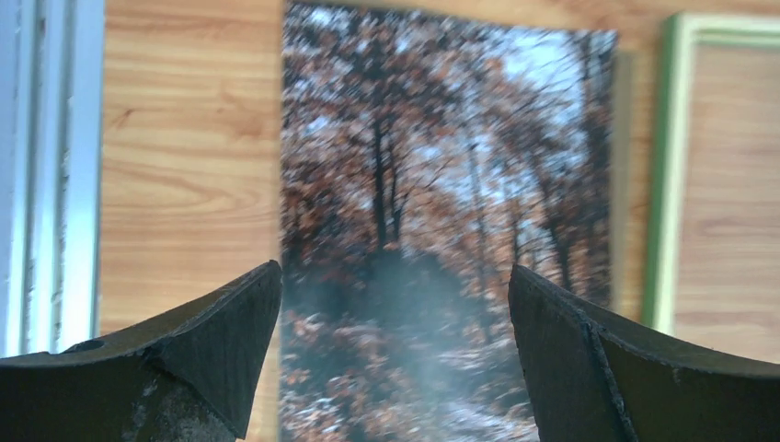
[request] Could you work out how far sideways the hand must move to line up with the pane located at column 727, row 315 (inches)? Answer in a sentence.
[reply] The left/right gap between the gripper fingers and the pane located at column 727, row 315 measures 13.5 inches right.
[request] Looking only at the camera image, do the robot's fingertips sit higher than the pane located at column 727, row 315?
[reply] Yes.
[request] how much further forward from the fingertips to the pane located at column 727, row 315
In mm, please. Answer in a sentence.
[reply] The axial distance from the jaws to the pane located at column 727, row 315 is 104 millimetres.
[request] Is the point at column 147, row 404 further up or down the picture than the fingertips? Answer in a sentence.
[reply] The point at column 147, row 404 is further down in the picture.
